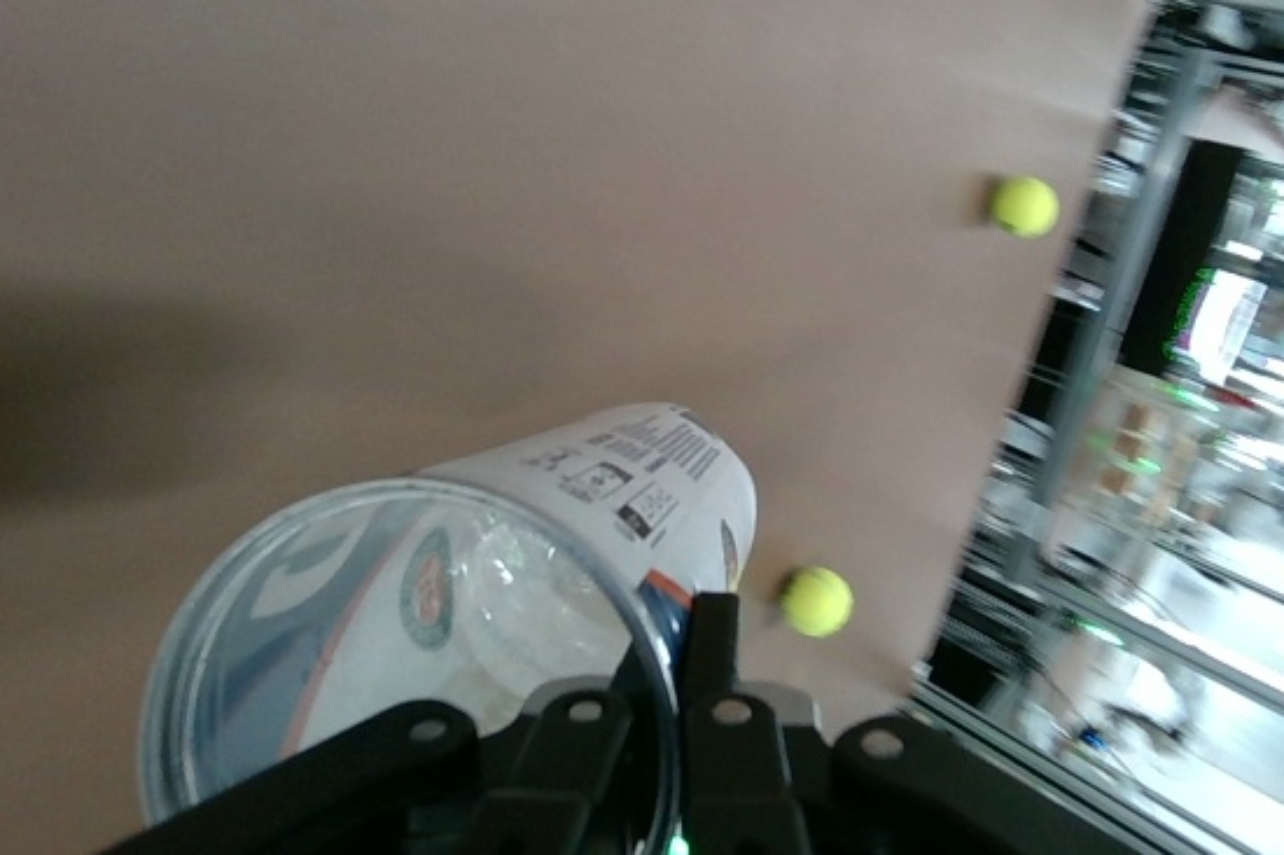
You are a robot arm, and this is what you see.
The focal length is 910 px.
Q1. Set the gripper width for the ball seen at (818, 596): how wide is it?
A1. 7.3 centimetres

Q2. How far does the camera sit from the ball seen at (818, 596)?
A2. 90.4 centimetres

